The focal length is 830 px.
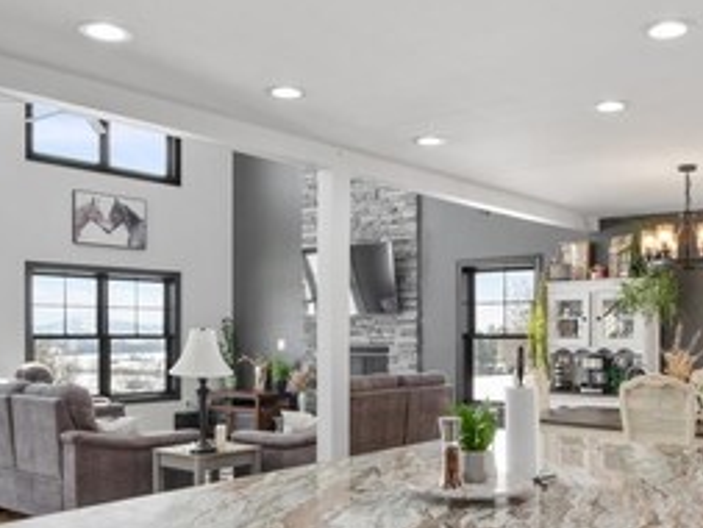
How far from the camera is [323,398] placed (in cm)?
485

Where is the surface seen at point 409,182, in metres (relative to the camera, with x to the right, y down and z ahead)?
(0.40, -0.51, 5.39)

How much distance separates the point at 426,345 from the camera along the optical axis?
8.44 metres

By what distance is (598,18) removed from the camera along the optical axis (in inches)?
112

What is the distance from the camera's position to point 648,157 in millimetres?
4915

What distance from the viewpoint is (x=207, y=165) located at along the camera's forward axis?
10759 mm

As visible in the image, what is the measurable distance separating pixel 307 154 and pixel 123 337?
5.83m

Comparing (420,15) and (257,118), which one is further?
(257,118)

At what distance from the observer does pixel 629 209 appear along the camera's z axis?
22.7ft

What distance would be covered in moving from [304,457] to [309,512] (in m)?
3.77

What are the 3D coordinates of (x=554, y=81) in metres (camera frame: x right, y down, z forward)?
(0.88, -0.77, 3.56)

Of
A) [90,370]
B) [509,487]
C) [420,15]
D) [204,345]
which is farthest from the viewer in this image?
[90,370]

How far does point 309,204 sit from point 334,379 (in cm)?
549

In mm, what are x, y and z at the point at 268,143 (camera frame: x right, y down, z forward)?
(-413, -616, 4494)

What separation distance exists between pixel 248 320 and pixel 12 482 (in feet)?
16.1

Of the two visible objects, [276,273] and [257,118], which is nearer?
[257,118]

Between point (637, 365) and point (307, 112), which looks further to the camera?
point (637, 365)

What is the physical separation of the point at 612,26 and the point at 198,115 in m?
2.05

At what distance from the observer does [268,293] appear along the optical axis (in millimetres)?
10506

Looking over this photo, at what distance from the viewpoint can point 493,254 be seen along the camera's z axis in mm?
8036

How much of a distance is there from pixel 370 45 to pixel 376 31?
0.48 feet

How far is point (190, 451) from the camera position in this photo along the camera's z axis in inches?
203

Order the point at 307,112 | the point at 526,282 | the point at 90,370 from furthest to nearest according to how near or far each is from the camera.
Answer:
the point at 90,370 → the point at 526,282 → the point at 307,112
